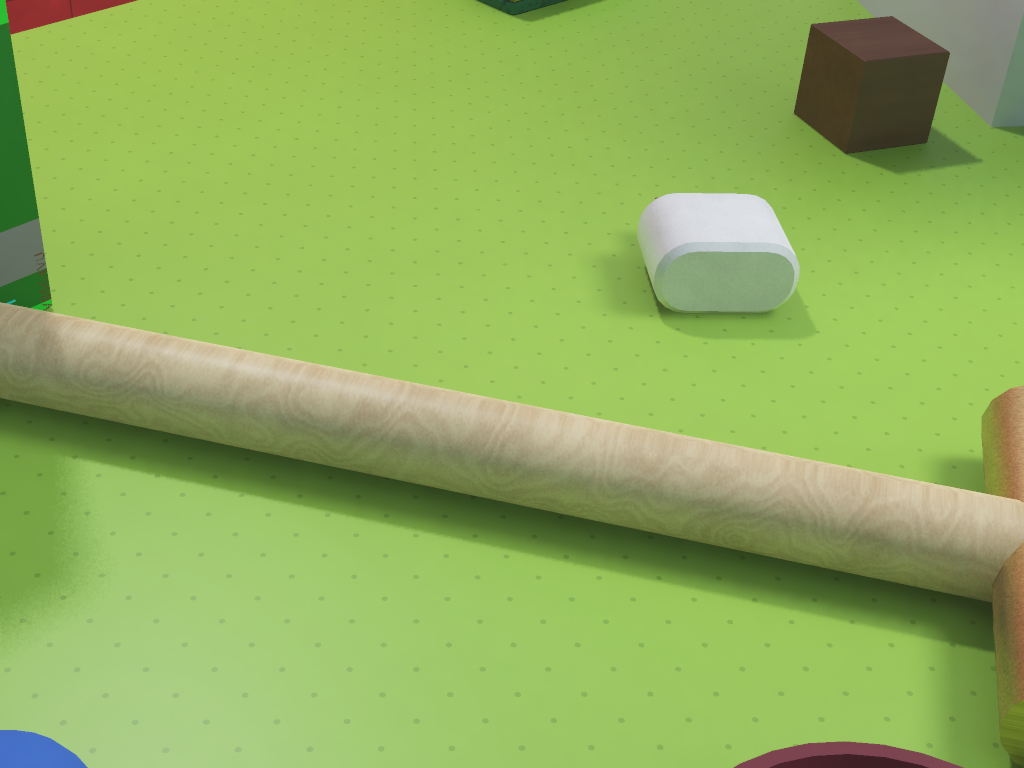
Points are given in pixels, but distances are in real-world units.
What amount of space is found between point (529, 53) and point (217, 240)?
7.93 inches

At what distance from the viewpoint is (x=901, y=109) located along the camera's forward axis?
0.528 metres

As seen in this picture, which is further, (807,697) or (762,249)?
(762,249)

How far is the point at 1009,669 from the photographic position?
290 millimetres

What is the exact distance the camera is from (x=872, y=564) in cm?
32.4

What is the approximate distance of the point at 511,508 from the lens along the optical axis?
349mm

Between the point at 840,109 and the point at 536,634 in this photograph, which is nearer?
the point at 536,634

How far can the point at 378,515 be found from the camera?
0.344 meters

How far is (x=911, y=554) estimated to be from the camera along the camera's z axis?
1.049 feet

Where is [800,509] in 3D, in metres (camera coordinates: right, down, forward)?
(0.067, 0.029, 0.323)

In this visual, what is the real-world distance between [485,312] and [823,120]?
0.631 feet

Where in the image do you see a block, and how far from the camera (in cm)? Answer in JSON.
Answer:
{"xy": [870, 83], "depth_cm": 51.5}

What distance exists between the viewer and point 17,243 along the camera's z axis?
39.1 centimetres

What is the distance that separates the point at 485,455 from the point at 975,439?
0.475ft

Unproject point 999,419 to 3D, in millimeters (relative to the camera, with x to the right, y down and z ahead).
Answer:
(127, 9, 359)

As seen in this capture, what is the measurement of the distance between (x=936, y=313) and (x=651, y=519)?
157 millimetres

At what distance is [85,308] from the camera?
1.349 ft

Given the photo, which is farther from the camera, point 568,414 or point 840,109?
point 840,109
